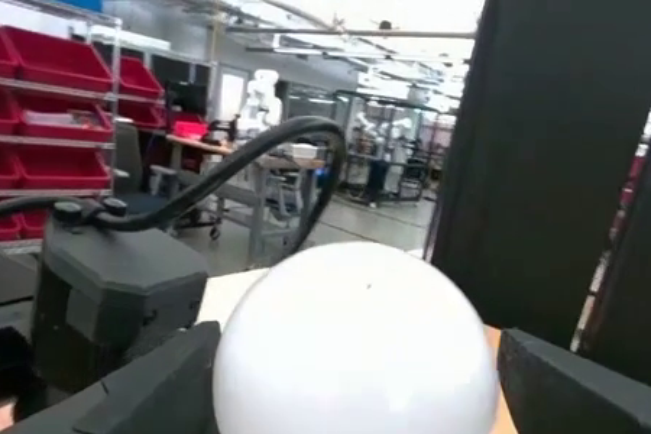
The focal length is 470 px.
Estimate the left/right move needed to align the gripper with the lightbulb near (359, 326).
For the lightbulb near (359, 326): 0.3 centimetres left.
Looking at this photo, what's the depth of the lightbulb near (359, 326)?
Close to 8.6 centimetres.
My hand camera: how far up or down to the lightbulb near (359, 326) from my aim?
It's 1.4 centimetres up.
